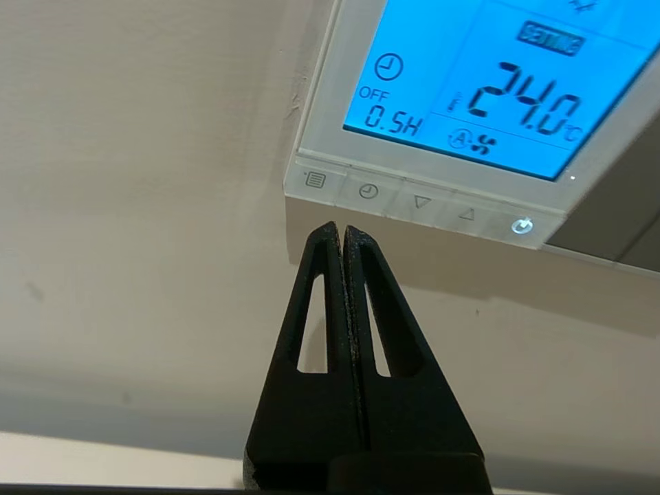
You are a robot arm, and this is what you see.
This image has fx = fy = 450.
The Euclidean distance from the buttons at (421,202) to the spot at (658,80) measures 6.4 centimetres.
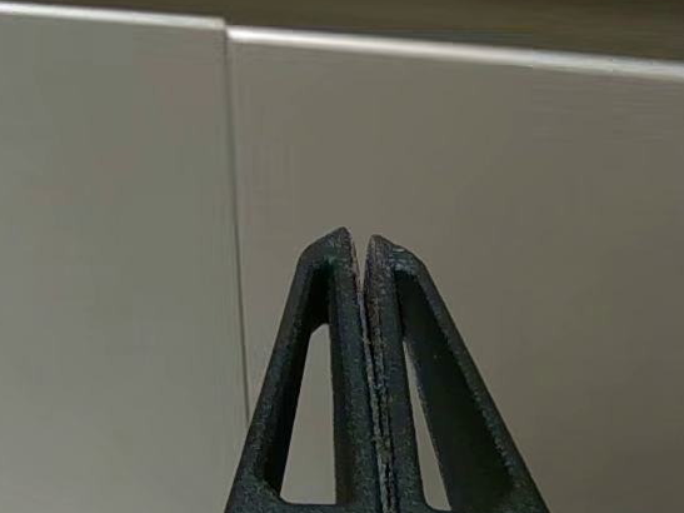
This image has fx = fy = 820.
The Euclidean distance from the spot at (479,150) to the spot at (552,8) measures 5.3 centimetres.
